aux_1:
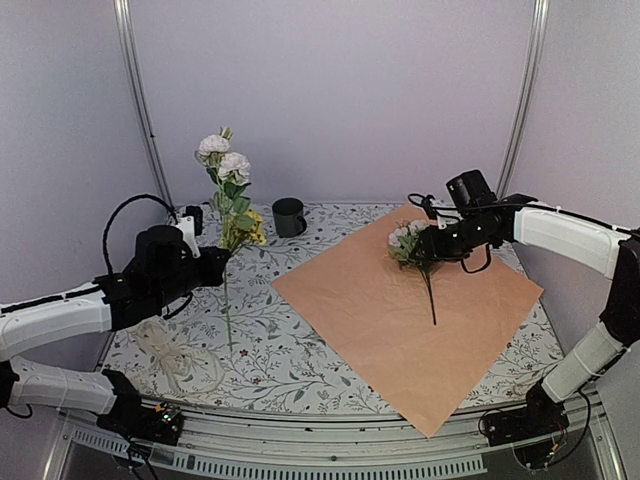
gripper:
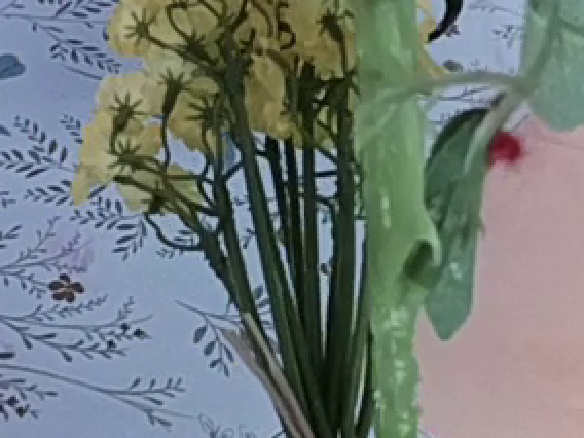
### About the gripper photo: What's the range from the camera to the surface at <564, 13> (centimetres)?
9.0 cm.

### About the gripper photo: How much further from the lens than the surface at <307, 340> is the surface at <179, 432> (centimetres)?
16.8 cm.

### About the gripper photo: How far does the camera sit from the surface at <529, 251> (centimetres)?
36.9 cm.

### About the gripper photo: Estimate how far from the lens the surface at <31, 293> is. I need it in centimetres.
29.9 cm.

